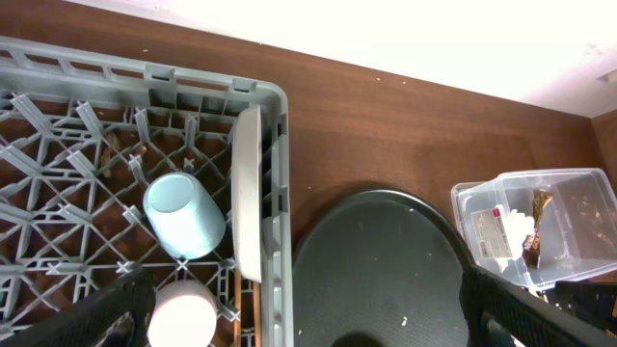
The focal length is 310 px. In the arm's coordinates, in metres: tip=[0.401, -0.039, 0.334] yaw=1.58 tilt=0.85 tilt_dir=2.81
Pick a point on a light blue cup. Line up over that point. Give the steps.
Light blue cup: at (183, 212)
Spot straight below the gripper: (210, 281)
Offset right in the image ≈ -0.041 m
Offset up in the image ≈ 0.062 m
Image right, in the arm's axes = (cos(yaw), sin(yaw)) = (cos(1.58), sin(1.58)) = (-0.009, 1.000)
Image up, in the arm's axes = (-sin(yaw), cos(yaw)) = (-1.000, -0.009)
Move = offset right × image right + offset up × image up = -0.041 × (-0.009, 1.000) + 0.062 × (-1.000, -0.009) = (-0.062, -0.042) m
Goal = tip + move = (0.401, -0.039) + (-0.062, -0.042) = (0.339, -0.081) m
Distance to move = √((-0.062)² + (-0.042)²) = 0.075 m
Lined up before the move (within 0.02 m)? 0.075 ≥ 0.02, so no
